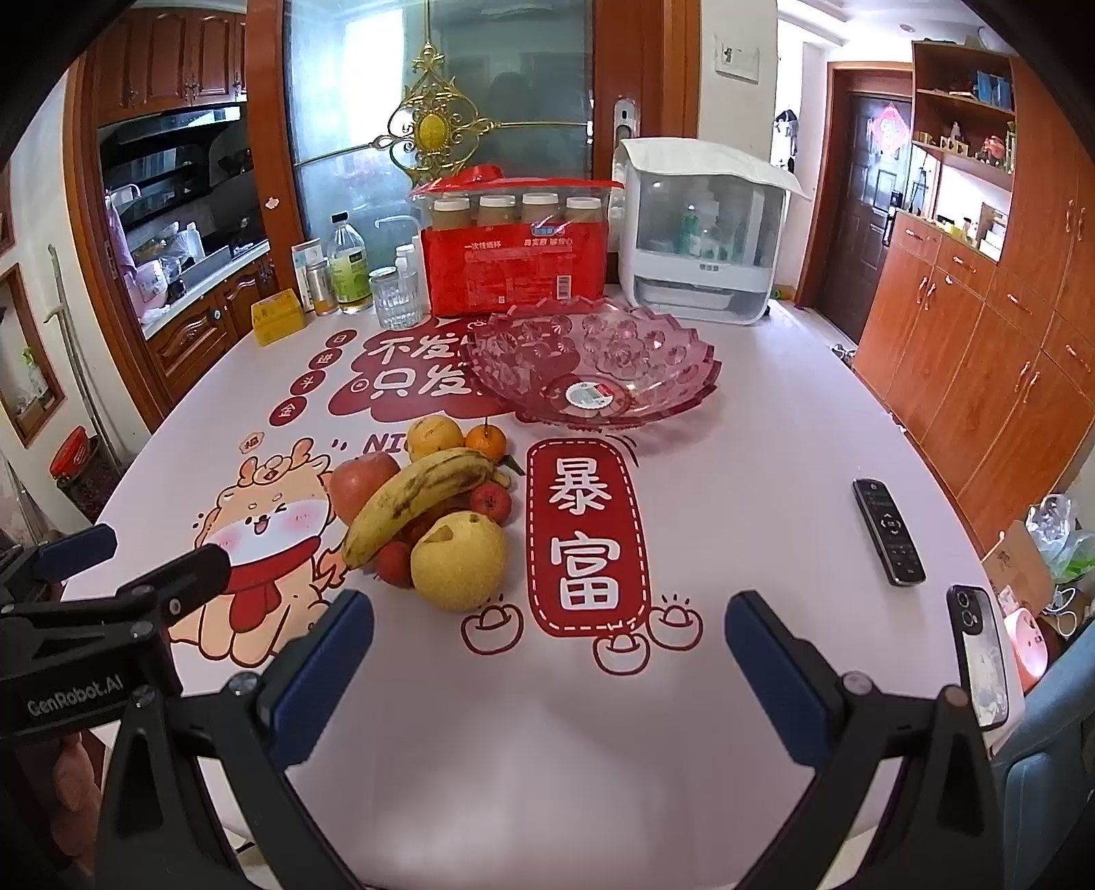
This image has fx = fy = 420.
required jaw opening for the pear (cm): 6.9
camera depth of the banana (cm): 29.9
d(the remote near [888, 530], the pear near [458, 561]) (cm): 39.4
